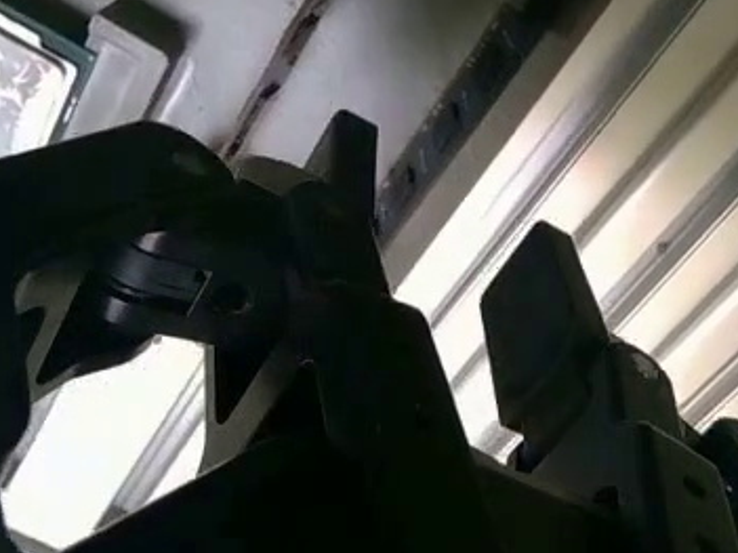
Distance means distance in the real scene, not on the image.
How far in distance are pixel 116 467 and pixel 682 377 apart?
17.1 cm

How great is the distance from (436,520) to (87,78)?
0.467 ft

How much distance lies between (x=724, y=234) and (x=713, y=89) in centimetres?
3.9

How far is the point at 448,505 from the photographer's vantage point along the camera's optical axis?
0.072 meters

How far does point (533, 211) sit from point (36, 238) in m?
0.139

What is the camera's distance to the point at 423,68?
0.589ft

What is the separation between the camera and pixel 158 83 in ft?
0.591

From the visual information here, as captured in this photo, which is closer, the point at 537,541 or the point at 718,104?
the point at 537,541

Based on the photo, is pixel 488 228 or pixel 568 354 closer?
pixel 568 354

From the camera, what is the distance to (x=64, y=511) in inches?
10.80

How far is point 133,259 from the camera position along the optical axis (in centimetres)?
9.7

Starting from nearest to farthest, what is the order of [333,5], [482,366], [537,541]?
1. [537,541]
2. [333,5]
3. [482,366]

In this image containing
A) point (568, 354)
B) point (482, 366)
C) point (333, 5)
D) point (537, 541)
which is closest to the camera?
point (537, 541)

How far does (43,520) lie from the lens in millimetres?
277

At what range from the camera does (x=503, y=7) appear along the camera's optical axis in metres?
0.170

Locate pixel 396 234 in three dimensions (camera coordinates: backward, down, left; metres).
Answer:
(-0.195, -0.010, -0.007)

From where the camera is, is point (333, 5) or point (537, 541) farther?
point (333, 5)

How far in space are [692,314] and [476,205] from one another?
2.60 inches

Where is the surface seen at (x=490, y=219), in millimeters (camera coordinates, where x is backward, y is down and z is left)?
(-207, -14, -31)

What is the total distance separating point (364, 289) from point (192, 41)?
0.344ft

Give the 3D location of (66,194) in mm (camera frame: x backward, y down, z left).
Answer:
(-94, -9, 34)

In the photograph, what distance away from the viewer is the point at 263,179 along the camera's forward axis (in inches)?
4.68

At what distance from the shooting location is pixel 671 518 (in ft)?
0.267
